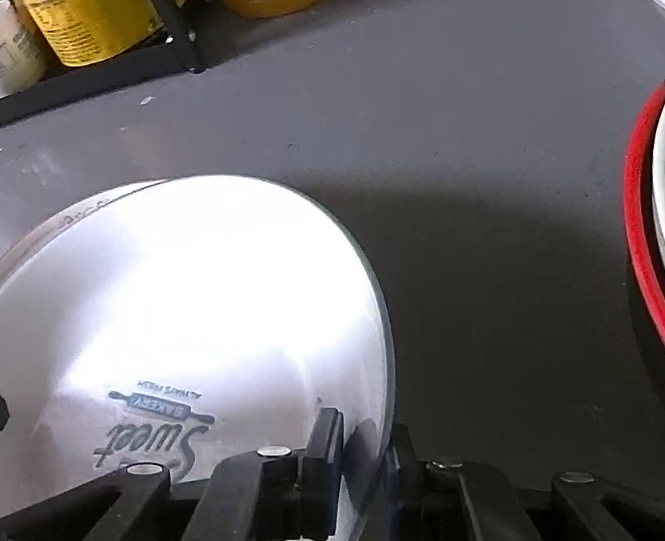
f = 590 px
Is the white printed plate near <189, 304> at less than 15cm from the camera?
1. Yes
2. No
2. No
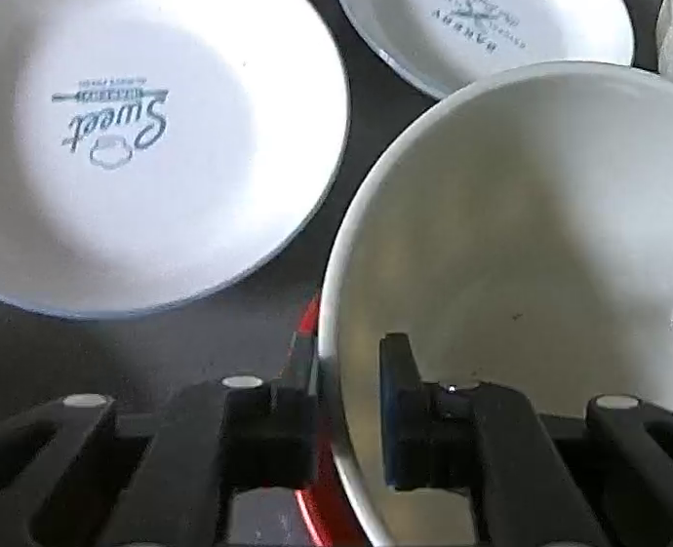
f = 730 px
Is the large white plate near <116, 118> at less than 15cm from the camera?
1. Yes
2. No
2. No
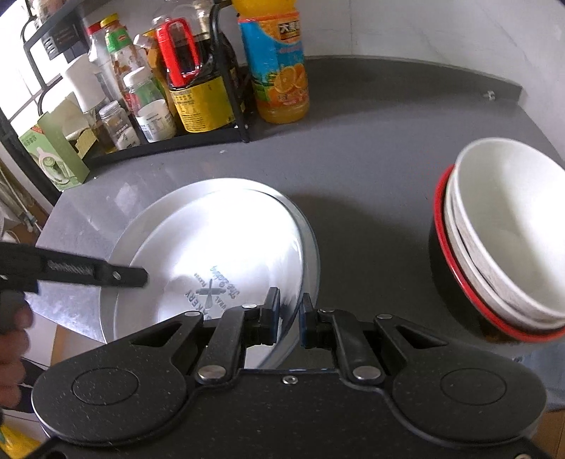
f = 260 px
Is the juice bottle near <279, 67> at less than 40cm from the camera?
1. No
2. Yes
2. Yes
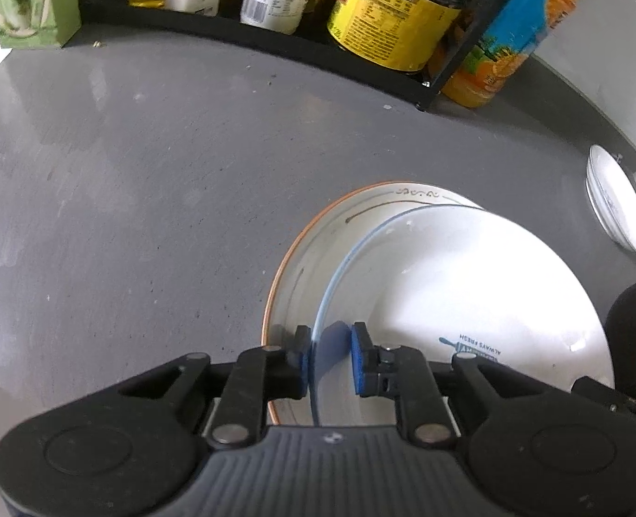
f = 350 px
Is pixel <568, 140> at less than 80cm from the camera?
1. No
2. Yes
2. Yes
